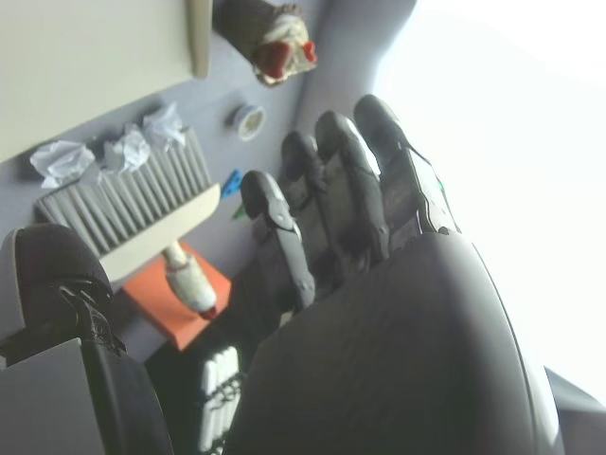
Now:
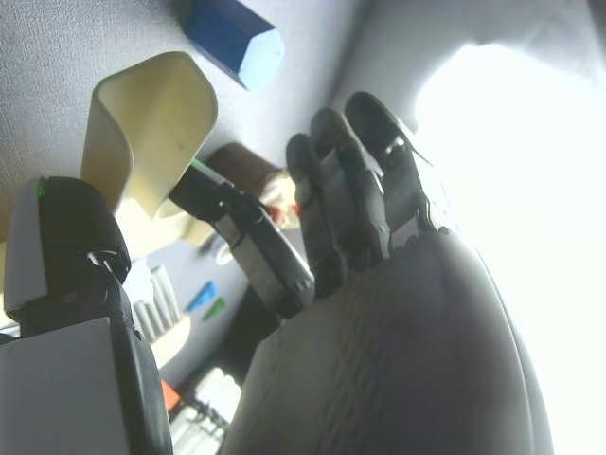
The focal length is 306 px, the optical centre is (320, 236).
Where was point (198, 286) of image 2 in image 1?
[227, 171]
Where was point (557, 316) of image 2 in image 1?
[568, 177]
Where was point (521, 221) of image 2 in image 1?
[528, 69]
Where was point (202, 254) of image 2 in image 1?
[226, 130]
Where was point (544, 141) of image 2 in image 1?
out of view
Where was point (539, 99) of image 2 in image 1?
out of view
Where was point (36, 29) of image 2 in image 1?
out of view
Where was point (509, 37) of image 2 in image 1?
out of view
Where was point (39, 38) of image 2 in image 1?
out of view
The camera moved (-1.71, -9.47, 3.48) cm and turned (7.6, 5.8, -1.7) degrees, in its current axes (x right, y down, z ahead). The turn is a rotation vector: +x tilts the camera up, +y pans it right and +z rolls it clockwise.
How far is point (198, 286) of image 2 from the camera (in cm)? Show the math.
In image 1: (227, 171)
Lens distortion: small
Corrected for the turn = (227, 171) rotated by (-7.6, -5.8, 1.7) degrees = (196, 208)
Shift in y = 208 − 286 = -78 px
Pixels from centre = 208 − 236 = -28 px
Depth = (focal length × move down − pixels from centre × move ahead) ÷ shift = (306 × (-9.47) − (-28) × 3.48) ÷ (-78) = (-2897.82 − (-97.44)) ÷ (-78) = -2800.38 ÷ (-78) = 35.9 cm
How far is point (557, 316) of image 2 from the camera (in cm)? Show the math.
In image 1: (568, 177)
Lens distortion: small
Corrected for the turn = (568, 177) rotated by (-7.6, -5.8, 1.7) degrees = (518, 227)
Shift in y = 227 − 316 = -89 px
Pixels from centre = 227 − 236 = -9 px
Depth = (focal length × move down − pixels from centre × move ahead) ÷ shift = (306 × (-9.47) − (-9) × 3.48) ÷ (-89) = (-2897.82 − (-31.32)) ÷ (-89) = -2866.5 ÷ (-89) = 32.2 cm
